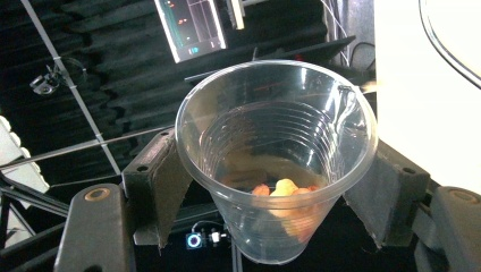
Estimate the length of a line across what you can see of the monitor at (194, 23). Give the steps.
True size ≈ 37.3 cm
Endpoints: (165, 32), (218, 16)
Apparent size = √((218 − 165)² + (32 − 16)²) = 55 px
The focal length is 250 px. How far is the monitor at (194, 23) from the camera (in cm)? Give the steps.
Distance = focal length × true size ÷ apparent size = 250 × 37.3 ÷ 55 = 169.5 cm
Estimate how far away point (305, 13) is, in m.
1.988
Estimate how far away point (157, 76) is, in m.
2.101
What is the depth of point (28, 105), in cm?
218.6
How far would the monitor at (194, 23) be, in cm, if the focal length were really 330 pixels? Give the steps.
Distance = focal length × true size ÷ apparent size = 330 × 37.3 ÷ 55 = 223.8 cm
